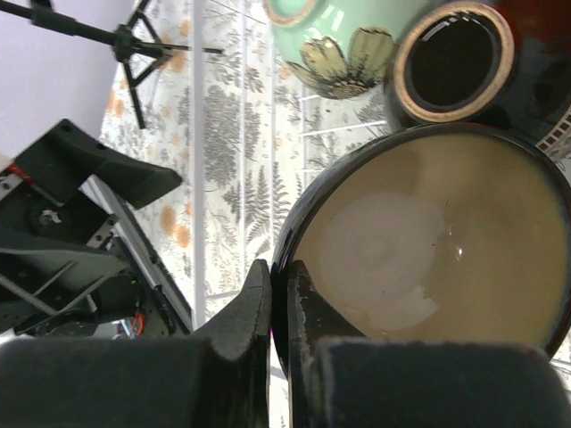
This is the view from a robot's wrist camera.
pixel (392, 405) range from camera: 3.0 cm
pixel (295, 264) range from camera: 13.1 cm
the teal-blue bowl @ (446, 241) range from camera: 16.3 cm
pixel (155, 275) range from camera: 53.0 cm
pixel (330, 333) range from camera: 7.8 cm
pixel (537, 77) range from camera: 15.9 cm
